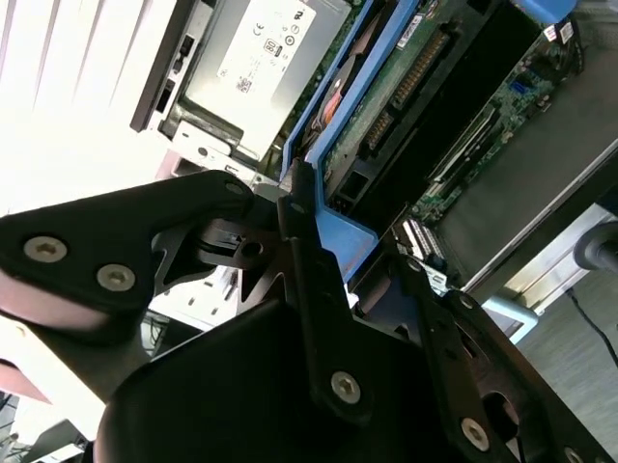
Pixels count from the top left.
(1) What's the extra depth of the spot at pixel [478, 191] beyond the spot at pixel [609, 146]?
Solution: roughly 15.7 centimeters
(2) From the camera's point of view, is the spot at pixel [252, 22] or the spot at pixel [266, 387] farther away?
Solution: the spot at pixel [252, 22]
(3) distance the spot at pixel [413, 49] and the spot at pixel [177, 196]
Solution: roughly 8.4 centimeters
